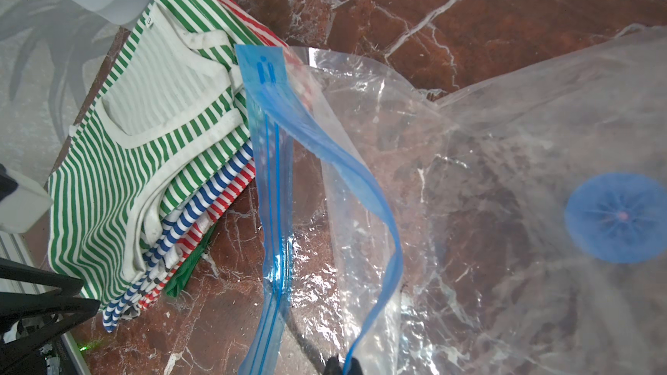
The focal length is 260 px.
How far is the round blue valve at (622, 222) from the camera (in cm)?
15.5
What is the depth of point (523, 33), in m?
0.200
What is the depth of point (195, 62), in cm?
21.7
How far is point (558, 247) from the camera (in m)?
0.173
